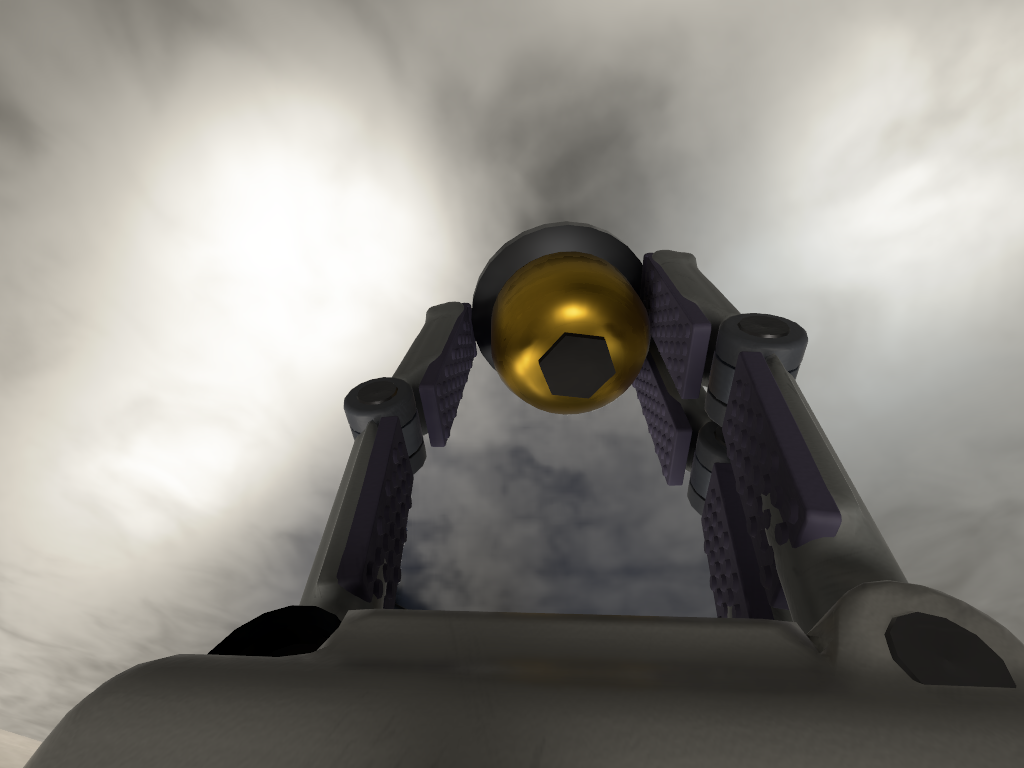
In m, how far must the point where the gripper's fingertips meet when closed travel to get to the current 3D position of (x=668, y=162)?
0.090

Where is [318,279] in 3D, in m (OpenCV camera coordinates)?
(-0.083, -0.045, 0.197)

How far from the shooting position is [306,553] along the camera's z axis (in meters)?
0.302

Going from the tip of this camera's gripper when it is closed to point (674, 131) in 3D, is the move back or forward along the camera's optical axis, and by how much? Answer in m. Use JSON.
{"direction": "forward", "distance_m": 0.030}

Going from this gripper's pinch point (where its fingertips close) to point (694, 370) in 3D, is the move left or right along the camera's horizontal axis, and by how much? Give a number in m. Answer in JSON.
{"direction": "right", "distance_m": 0.026}

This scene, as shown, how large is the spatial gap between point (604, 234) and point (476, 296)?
0.041m

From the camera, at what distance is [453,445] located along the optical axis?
243 mm

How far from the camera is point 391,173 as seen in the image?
17.2 centimetres

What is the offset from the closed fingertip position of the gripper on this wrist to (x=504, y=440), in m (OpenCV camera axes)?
(-0.016, 0.038, 0.110)

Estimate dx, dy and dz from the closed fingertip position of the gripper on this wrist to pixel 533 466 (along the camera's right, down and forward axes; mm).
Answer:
(-1, 53, 118)

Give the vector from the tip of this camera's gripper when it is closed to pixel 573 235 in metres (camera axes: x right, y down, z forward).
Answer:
(0.005, -0.032, -0.002)

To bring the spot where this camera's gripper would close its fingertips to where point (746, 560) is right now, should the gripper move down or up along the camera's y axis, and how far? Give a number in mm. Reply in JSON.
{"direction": "down", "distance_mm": 38}

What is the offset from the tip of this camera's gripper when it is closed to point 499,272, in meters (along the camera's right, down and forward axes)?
(-0.016, -0.023, 0.002)

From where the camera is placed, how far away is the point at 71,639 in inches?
15.26

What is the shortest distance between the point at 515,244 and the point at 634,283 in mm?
36

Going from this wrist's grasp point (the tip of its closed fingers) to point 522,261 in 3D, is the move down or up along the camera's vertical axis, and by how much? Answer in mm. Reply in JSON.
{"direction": "up", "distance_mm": 26}

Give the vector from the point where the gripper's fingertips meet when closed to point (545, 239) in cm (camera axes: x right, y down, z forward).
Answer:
(-0.3, -3.1, -0.2)

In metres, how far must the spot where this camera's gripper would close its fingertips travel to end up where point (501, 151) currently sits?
0.085

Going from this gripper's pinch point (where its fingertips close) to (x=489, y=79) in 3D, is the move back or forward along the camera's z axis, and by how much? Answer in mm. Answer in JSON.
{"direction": "forward", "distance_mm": 25}
